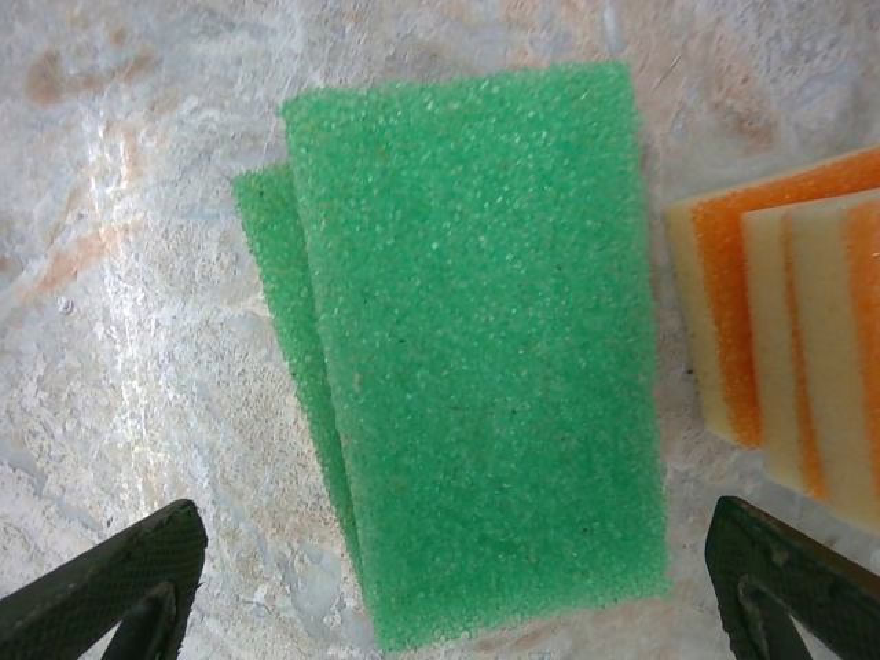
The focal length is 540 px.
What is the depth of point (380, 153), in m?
0.100
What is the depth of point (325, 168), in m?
0.099
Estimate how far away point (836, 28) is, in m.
0.150
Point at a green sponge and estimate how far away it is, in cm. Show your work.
Position in the image: (475, 227)
Endpoints: (430, 87), (483, 626)
Size in the image = sqrt((483 - 430)**2 + (626 - 87)**2) = 542 px
Actual size ~ 11.1 cm
Distance = focal length * actual size / size in the image = 540 * 11.1 / 542 = 11.1 cm
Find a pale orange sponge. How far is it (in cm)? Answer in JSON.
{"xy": [704, 223], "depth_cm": 13.4}
